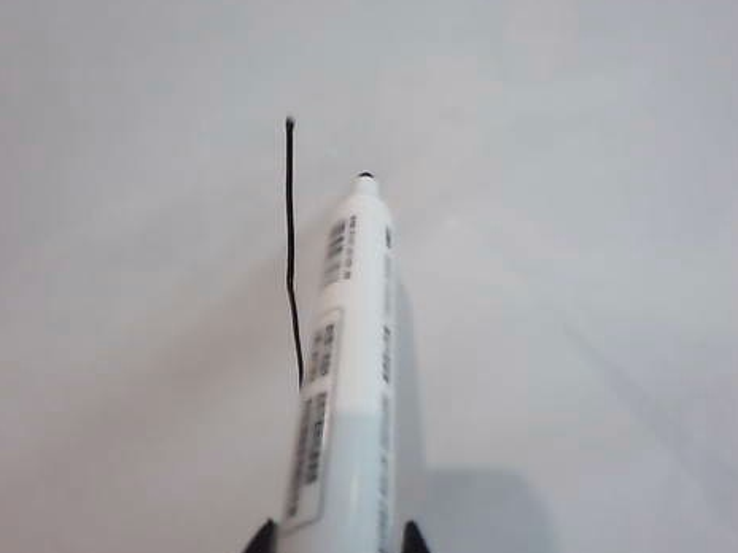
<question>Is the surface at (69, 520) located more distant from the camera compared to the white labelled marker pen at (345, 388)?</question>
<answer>yes</answer>
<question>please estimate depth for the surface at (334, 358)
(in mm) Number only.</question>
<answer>122</answer>
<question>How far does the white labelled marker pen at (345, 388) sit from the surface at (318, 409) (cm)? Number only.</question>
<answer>0.6</answer>
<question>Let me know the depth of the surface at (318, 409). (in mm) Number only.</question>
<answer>112</answer>
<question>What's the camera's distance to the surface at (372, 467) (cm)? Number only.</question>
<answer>10.3</answer>
